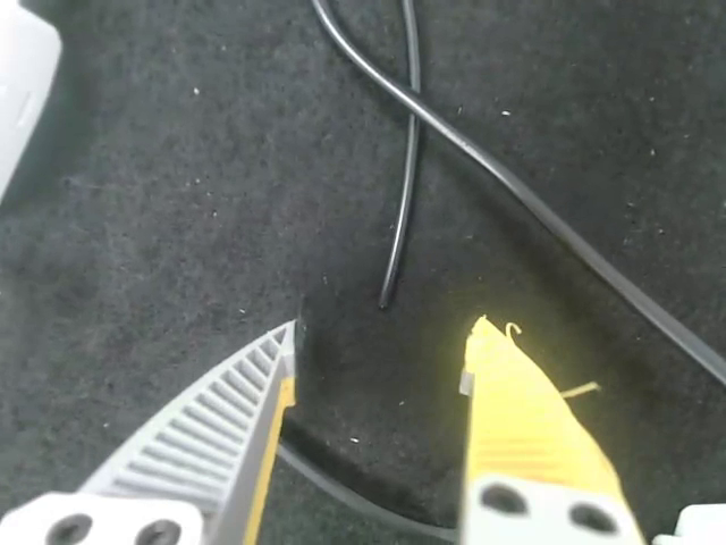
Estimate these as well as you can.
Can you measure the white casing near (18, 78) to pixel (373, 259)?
About 8.3 centimetres.

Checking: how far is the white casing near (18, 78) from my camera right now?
About 10.0 centimetres.

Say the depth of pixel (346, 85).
About 11.9 centimetres.

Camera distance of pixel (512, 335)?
About 13.5 centimetres.

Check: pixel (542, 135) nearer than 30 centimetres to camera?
Yes.

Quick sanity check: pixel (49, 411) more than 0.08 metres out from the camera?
Yes.

